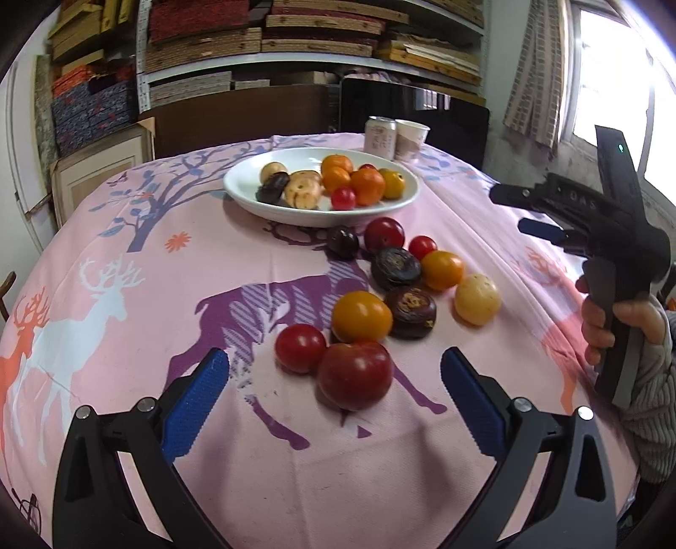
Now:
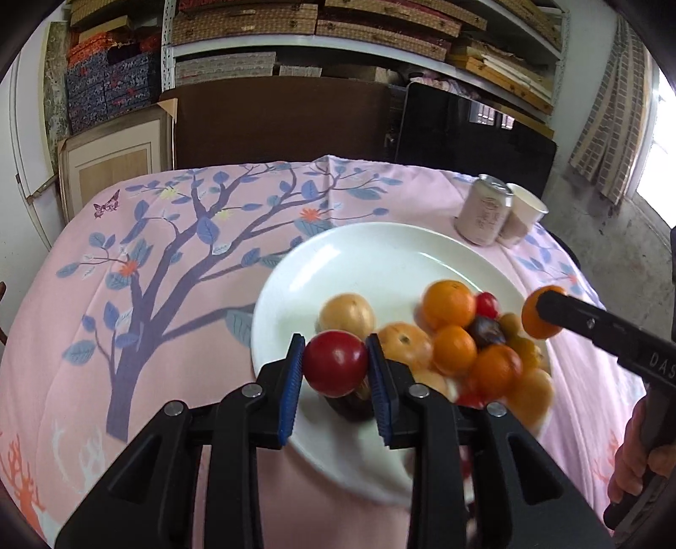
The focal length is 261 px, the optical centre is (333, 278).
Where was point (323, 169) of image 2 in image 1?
[269, 141]
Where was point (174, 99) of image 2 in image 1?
[152, 118]
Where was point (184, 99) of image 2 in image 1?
[159, 118]
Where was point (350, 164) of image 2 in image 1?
[289, 137]
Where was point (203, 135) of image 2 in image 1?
[178, 146]
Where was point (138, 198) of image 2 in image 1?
[143, 170]
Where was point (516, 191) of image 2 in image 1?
[405, 123]
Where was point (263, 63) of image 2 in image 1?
[221, 82]
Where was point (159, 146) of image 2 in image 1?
[142, 158]
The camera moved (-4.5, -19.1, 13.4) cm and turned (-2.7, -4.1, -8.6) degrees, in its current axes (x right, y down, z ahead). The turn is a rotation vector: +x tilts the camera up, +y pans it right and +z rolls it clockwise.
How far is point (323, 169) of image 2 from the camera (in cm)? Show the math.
Same point in image 1: (269, 141)
Lens distortion: too large to triangulate
Depth by eye ~ 40.7 cm
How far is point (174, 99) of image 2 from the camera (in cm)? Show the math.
Same point in image 1: (152, 118)
Lens distortion: too large to triangulate
Depth by eye ~ 63.8 cm
